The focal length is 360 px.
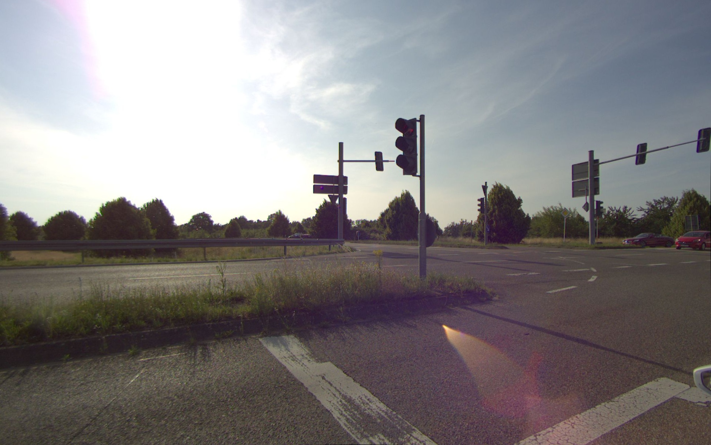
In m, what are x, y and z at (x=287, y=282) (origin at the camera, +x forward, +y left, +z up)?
(6.10, 1.19, -0.91)

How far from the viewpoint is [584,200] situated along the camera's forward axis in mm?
29284

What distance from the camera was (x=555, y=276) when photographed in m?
10.6

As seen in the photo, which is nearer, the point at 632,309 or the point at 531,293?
the point at 632,309

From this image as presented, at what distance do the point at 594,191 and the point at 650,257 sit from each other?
12.6m

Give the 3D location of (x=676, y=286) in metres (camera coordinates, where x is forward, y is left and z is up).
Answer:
(9.20, -8.03, -1.49)

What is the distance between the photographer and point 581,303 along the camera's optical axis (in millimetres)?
7044

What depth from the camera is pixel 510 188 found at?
154 feet

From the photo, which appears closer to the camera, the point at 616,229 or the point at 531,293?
the point at 531,293

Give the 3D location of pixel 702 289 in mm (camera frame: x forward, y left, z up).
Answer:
(8901, -8407, -1510)

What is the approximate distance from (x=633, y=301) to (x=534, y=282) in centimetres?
237

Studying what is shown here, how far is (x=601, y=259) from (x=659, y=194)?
67206 millimetres

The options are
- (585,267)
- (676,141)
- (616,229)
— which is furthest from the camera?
(616,229)

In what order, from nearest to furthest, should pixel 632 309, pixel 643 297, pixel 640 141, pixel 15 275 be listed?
1. pixel 632 309
2. pixel 643 297
3. pixel 15 275
4. pixel 640 141

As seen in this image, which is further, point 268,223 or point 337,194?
point 268,223

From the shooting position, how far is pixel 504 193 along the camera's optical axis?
1827 inches

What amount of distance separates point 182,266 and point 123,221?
35.1 meters

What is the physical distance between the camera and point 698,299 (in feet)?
24.8

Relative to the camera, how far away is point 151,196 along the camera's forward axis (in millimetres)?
54903

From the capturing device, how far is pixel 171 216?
55806 mm

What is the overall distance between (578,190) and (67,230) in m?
83.5

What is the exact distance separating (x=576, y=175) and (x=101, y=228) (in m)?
44.0

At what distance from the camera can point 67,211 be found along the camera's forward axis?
2788 inches
